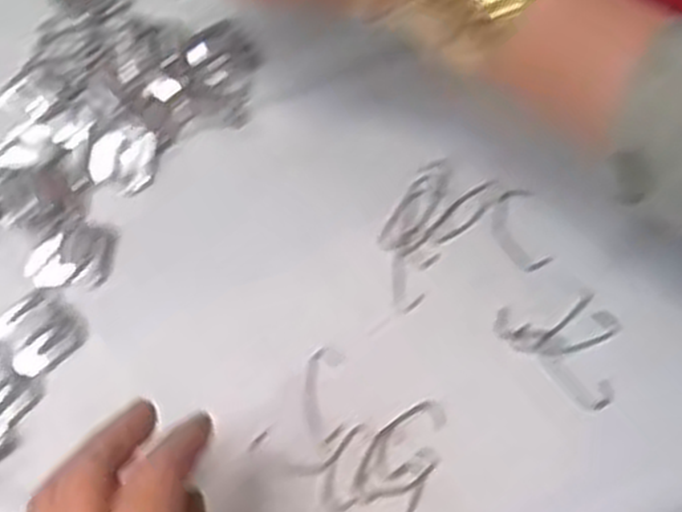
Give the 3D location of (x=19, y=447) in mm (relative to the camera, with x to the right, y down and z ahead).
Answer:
(-134, 80, 429)

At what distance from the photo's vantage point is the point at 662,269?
47.1cm

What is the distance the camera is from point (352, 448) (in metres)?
0.436

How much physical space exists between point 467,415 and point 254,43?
0.226 meters

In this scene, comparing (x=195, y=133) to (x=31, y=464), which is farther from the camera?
(x=195, y=133)

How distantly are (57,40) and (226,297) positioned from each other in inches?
6.76

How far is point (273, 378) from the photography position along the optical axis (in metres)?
0.451

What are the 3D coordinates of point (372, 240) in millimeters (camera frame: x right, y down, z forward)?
(14, -7, 486)

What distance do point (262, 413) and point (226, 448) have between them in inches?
0.85

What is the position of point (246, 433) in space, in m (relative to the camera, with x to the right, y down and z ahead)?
(-0.040, 0.074, 0.436)

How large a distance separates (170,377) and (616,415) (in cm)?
19.0

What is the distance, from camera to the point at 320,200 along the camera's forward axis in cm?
49.9

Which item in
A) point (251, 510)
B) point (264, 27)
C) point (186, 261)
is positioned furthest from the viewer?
point (264, 27)

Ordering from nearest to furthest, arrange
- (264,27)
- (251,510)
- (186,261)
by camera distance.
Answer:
(251,510) < (186,261) < (264,27)

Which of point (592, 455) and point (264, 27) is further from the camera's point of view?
point (264, 27)

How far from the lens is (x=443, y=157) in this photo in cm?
50.2

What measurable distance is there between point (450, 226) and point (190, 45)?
0.172 m

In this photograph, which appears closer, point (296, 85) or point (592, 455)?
point (592, 455)

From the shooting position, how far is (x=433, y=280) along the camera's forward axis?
1.556 ft

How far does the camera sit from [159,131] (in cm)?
50.7

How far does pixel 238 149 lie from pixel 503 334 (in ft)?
0.513

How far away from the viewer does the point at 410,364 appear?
0.456 meters

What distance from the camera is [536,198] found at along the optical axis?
0.494m
